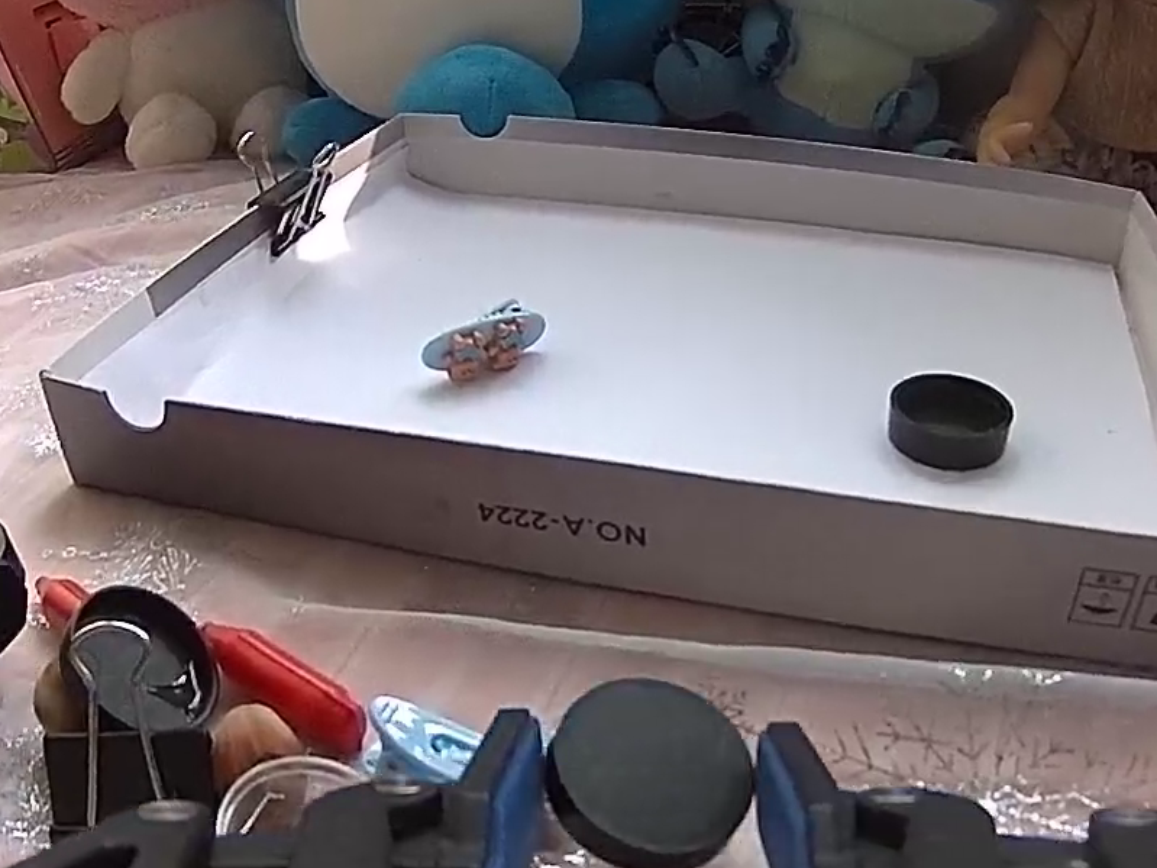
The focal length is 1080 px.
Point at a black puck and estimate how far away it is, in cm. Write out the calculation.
Location: (953, 423)
Edges: (889, 410), (1008, 434)
Size in pixels = sqrt((1008 - 889)^2 + (434 - 410)^2) = 121 px
Actual size: about 3.2 cm
Depth = focal length * actual size / size in pixels = 1080 * 3.2 / 121 = 28.6 cm
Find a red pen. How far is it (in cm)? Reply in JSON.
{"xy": [326, 718], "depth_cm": 18.9}
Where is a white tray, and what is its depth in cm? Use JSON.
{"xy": [736, 299], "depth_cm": 35.7}
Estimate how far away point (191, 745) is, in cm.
17.2
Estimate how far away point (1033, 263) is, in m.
0.384
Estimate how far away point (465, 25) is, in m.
0.448
